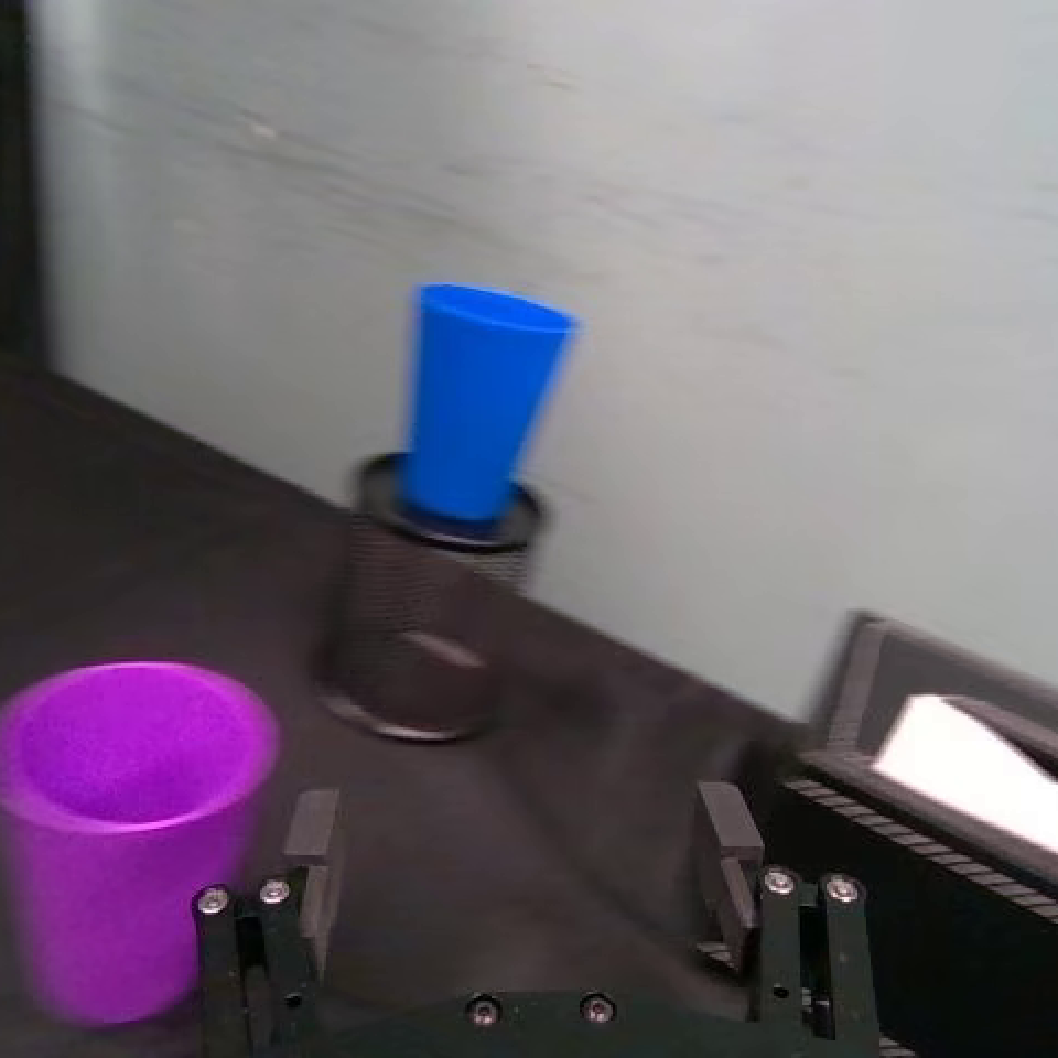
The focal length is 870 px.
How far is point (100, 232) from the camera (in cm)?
98.7
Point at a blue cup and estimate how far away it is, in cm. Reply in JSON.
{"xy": [479, 411], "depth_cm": 32.2}
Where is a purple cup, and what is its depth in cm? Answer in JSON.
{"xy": [131, 827], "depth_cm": 18.7}
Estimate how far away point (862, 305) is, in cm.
64.3
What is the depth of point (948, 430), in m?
0.640
